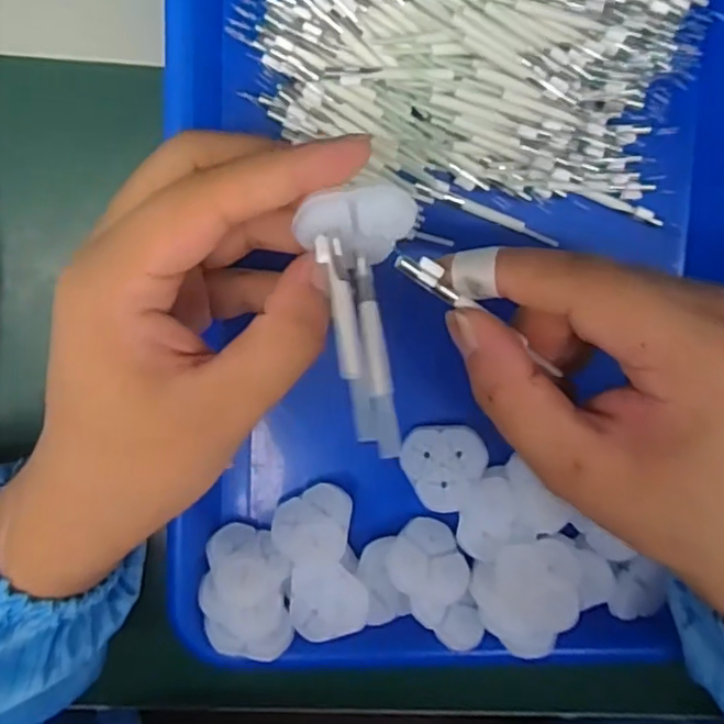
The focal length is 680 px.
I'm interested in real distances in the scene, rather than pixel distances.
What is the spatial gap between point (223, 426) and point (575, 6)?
0.212 m

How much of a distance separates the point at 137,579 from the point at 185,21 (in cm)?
22.2

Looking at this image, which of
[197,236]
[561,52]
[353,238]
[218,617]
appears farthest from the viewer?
[218,617]

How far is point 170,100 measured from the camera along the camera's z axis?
26.1 centimetres

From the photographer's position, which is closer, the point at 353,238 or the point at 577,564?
the point at 353,238

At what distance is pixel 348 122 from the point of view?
0.276 m

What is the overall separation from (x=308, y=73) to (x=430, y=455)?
0.173 metres

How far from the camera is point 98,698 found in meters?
0.344

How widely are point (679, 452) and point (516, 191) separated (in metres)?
0.135

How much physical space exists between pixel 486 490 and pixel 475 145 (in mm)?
151

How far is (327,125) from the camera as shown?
10.88 inches

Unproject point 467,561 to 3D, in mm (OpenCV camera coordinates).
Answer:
(47, 88, 320)

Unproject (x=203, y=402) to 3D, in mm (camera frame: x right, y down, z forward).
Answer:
(-46, 11, 202)

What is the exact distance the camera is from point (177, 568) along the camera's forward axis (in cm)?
30.4

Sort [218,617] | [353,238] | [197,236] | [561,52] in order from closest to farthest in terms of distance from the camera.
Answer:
[197,236]
[353,238]
[561,52]
[218,617]

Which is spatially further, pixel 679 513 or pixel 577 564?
pixel 577 564

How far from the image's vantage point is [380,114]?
273 millimetres

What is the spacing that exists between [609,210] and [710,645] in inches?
7.03

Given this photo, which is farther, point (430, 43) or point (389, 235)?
point (430, 43)

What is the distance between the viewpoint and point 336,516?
1.019 feet

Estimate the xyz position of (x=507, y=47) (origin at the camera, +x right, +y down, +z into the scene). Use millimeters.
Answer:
(58, -126, 261)

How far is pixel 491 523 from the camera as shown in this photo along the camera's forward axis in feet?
1.042

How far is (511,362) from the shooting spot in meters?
0.215
